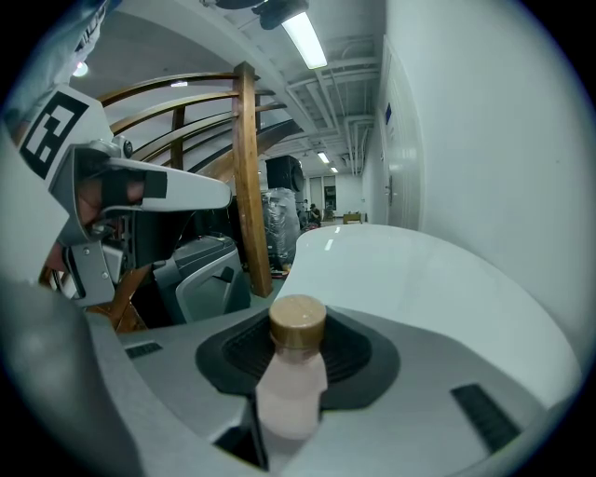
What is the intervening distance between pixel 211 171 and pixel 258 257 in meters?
0.671

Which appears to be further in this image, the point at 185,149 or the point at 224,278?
the point at 185,149

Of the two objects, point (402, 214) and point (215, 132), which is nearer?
point (402, 214)

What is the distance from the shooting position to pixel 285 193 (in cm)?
140.1

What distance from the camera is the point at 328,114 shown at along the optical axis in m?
1.520

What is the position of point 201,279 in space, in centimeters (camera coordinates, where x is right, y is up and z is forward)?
(-49.0, -21.3, 60.9)

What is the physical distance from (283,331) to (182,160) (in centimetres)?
207.8

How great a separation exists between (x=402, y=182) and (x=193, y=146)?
2.316m

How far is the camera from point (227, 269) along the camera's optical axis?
0.742m

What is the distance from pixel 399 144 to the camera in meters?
0.791

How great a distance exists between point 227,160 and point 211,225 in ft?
1.944

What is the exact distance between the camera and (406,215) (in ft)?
2.727

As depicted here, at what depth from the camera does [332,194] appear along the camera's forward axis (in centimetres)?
307.6

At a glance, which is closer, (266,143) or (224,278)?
(224,278)

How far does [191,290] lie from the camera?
0.564 metres

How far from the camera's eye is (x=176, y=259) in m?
0.520

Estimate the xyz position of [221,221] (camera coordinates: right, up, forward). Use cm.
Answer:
(-73.2, 15.4, 121.7)

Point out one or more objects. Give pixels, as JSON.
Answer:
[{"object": "small bottle", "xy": [293, 392]}]
